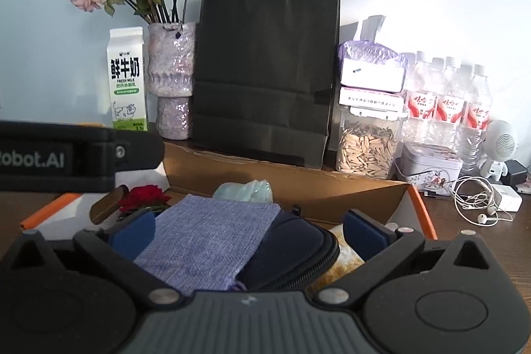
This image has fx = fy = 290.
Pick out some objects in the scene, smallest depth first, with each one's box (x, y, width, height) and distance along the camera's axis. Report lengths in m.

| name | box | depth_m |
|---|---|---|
| blue cloth | [134, 195, 146, 101] | 0.198 |
| red flower | [118, 185, 53, 28] | 0.286 |
| cardboard box | [23, 143, 414, 96] | 0.332 |
| cardboard box | [339, 87, 65, 26] | 0.392 |
| cardboard box | [341, 58, 65, 35] | 0.406 |
| clear plastic bottle | [458, 64, 15, 25] | 0.429 |
| clear plastic bottle | [455, 65, 37, 110] | 0.436 |
| clear plastic jar | [337, 107, 70, 72] | 0.445 |
| clear plastic bottle | [431, 57, 14, 14] | 0.450 |
| clear plastic bottle | [401, 51, 35, 92] | 0.454 |
| clear plastic bottle | [428, 57, 37, 92] | 0.458 |
| milk carton | [107, 27, 41, 104] | 0.516 |

